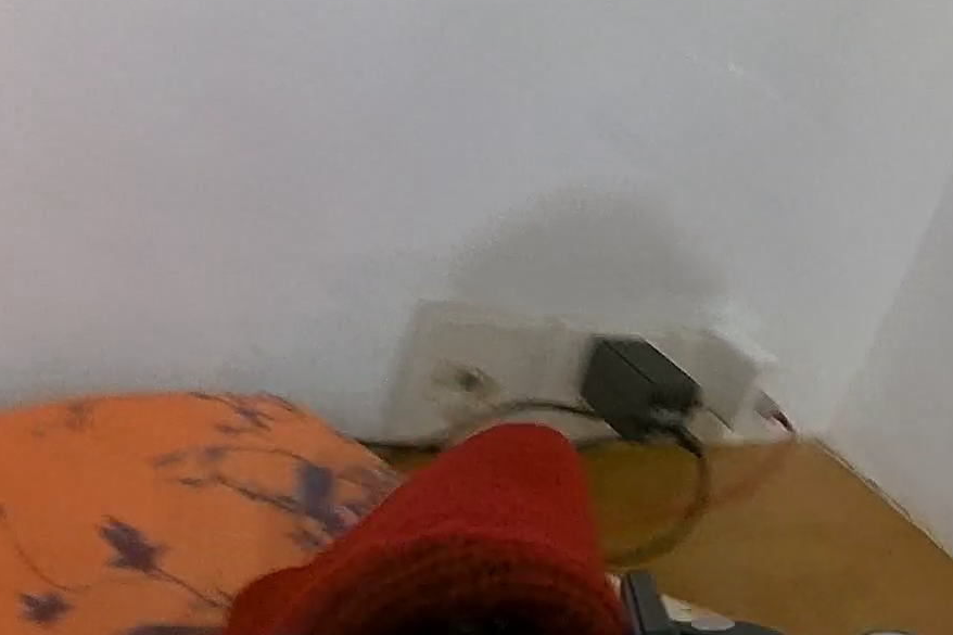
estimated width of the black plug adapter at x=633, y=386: 55 millimeters
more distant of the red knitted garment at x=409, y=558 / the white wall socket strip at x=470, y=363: the white wall socket strip
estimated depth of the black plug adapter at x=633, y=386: 466 millimeters
